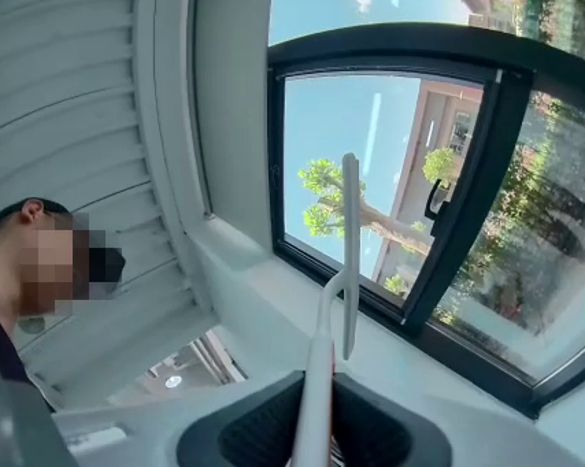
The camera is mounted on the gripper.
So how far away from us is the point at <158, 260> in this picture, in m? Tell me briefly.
1.67 metres.

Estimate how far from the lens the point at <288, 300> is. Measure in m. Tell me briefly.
The point at <288, 300> sits about 0.83 metres away.

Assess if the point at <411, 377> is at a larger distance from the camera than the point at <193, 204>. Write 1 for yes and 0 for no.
0

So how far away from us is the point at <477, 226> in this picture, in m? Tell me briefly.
It's 0.40 metres away.

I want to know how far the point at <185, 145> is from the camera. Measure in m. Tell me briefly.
Its depth is about 1.30 metres.

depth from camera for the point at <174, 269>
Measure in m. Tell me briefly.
Approximately 1.80 metres.

